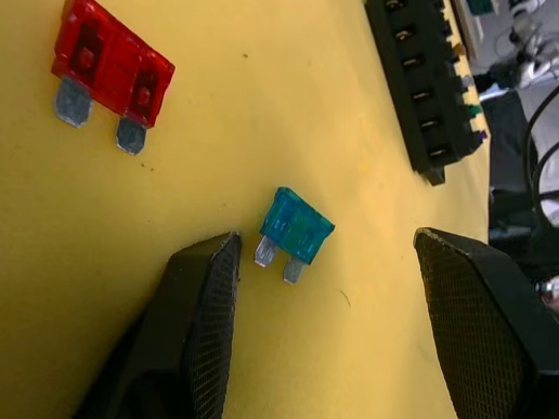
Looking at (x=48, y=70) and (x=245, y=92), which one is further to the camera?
(x=245, y=92)

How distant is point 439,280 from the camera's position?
0.086 m

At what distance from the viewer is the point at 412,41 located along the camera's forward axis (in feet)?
0.699

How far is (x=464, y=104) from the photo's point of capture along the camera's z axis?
0.214 m

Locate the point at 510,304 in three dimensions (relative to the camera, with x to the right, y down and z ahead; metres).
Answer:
(0.034, 0.014, 0.062)

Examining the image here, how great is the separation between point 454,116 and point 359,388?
14.8 cm

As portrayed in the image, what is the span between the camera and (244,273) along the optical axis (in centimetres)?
9.9

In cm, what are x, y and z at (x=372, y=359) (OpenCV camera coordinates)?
(3.0, 4.9, 13.7)

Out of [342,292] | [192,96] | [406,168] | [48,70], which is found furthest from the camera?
[406,168]

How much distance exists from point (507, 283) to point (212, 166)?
0.212 feet

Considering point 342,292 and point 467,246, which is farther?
point 342,292

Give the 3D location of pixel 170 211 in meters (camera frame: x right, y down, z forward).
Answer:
(-0.022, 0.000, 0.086)

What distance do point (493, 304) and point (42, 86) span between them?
80 millimetres

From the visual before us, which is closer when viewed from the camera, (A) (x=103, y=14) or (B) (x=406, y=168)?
(A) (x=103, y=14)

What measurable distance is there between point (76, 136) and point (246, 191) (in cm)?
4.3

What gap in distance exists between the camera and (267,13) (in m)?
0.130

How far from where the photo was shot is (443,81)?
0.693 ft

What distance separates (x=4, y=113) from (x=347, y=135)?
119mm

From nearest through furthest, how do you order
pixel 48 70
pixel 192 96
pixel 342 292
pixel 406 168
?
pixel 48 70 → pixel 192 96 → pixel 342 292 → pixel 406 168

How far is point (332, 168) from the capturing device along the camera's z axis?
5.66 inches

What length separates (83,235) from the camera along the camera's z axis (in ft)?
0.231

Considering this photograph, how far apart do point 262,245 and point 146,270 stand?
0.032m

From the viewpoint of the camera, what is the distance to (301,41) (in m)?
0.146
